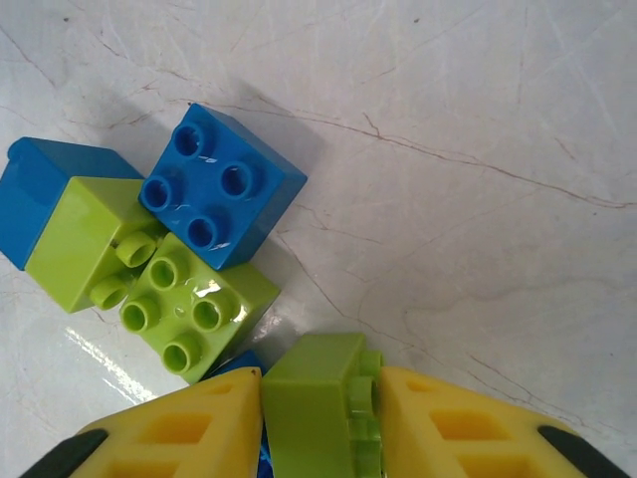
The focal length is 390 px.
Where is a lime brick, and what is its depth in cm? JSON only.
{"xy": [101, 236], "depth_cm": 9.7}
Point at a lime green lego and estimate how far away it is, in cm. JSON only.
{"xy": [319, 395], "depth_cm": 8.2}
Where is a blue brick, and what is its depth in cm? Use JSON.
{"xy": [220, 188], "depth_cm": 9.3}
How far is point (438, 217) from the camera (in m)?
0.10
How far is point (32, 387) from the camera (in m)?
0.15
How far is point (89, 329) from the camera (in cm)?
14.2
